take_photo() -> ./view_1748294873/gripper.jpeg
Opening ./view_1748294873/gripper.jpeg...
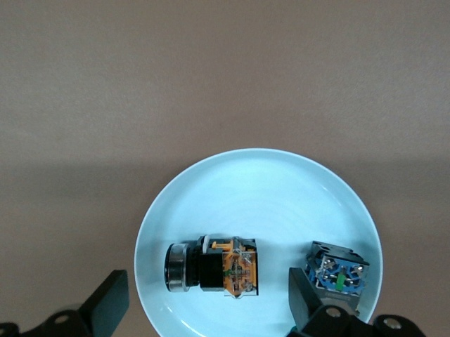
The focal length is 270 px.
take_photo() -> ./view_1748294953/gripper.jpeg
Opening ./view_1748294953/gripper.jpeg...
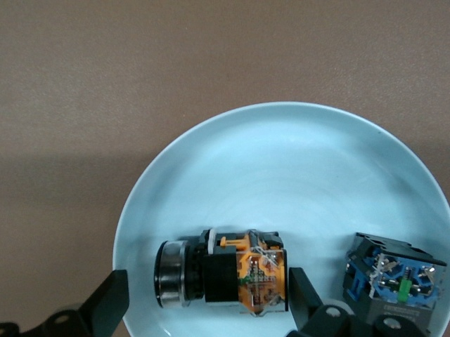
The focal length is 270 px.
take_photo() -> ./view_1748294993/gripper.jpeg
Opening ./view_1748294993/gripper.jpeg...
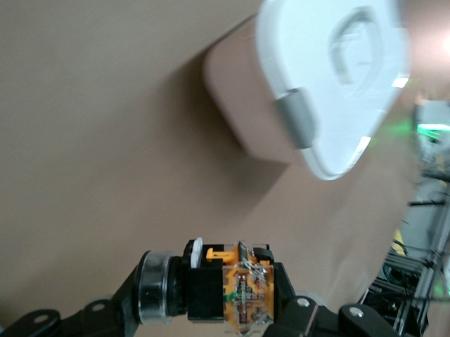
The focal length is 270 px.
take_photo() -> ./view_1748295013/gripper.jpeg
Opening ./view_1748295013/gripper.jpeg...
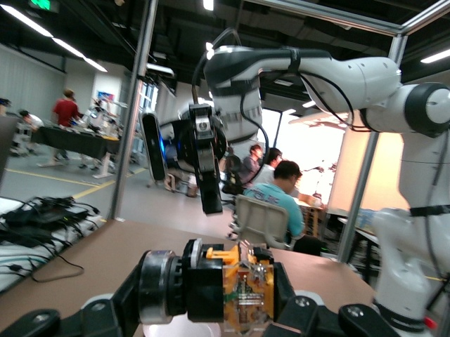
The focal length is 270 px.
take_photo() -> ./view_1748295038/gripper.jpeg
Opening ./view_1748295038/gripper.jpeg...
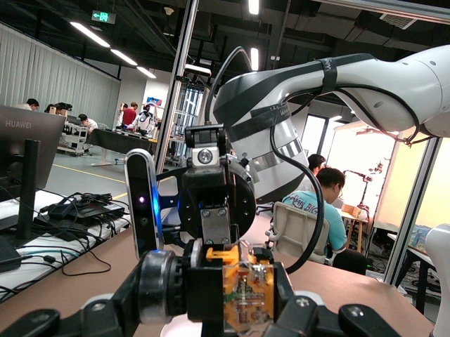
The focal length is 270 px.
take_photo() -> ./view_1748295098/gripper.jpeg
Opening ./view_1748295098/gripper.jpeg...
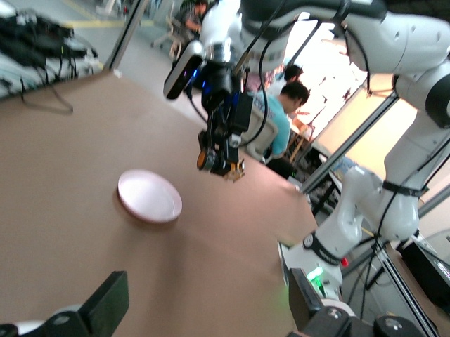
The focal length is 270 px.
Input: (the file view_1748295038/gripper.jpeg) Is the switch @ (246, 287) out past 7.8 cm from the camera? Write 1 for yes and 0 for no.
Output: 1
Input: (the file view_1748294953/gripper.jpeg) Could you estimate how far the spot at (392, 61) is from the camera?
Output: 14.8 cm
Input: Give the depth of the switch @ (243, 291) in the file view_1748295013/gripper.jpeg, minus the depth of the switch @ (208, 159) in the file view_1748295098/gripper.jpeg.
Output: -36.5 cm
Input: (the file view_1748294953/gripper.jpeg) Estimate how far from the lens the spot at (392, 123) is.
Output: 15.3 cm
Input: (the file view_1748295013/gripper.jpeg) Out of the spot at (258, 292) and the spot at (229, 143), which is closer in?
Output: the spot at (258, 292)
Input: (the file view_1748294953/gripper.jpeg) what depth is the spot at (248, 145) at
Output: 15.4 cm
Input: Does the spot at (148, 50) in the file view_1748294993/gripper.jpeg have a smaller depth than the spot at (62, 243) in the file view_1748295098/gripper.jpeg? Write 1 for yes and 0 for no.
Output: 1
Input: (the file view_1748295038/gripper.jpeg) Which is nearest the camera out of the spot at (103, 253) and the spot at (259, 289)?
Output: the spot at (259, 289)
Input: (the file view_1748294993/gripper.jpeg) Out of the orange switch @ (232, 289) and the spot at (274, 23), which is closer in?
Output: the orange switch @ (232, 289)
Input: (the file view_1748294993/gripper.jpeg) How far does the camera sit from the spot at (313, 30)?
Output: 30.2 cm
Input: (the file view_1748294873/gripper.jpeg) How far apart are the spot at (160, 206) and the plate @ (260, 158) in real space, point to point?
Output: 8.1 cm
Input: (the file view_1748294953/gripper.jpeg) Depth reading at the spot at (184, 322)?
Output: 16.9 cm
